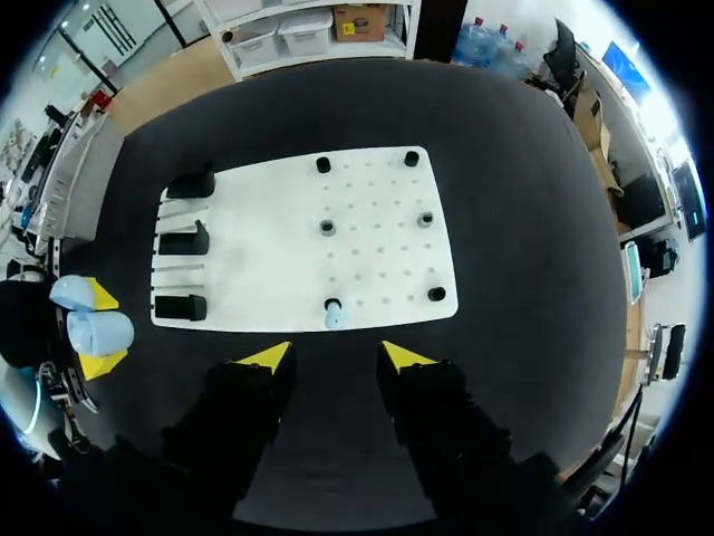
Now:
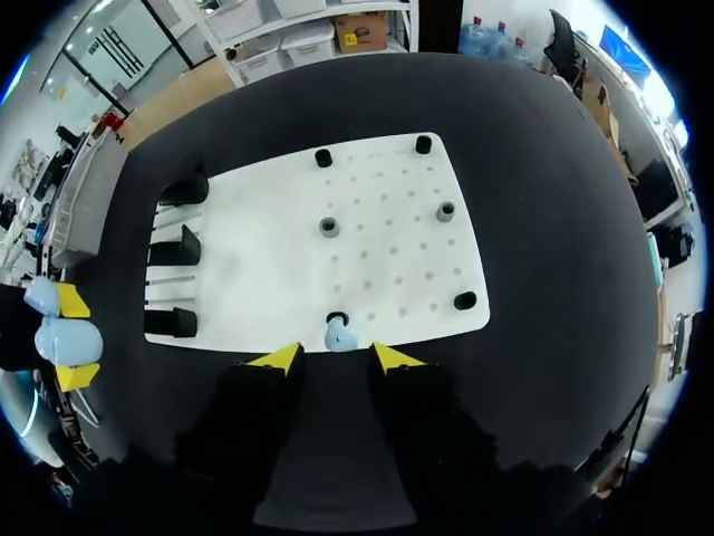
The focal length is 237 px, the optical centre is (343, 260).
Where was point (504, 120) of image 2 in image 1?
[489, 135]
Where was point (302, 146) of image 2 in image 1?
[303, 151]
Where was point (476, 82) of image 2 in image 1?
[468, 95]
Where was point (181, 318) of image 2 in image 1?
[195, 304]
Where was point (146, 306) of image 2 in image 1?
[153, 292]
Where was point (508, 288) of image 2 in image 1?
[474, 286]
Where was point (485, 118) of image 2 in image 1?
[471, 133]
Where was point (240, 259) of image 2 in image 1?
[247, 251]
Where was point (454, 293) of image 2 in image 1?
[428, 287]
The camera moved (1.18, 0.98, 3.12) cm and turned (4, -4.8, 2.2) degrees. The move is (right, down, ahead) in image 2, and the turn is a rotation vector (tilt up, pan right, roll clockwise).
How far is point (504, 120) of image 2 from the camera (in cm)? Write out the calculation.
Match in image 1: (489, 135)
Lens distortion: too large to triangulate
Depth by eye ≈ 17.1 cm
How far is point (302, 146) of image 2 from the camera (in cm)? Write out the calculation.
Match in image 1: (303, 151)
Lens distortion: too large to triangulate
Depth by eye ≈ 19.4 cm
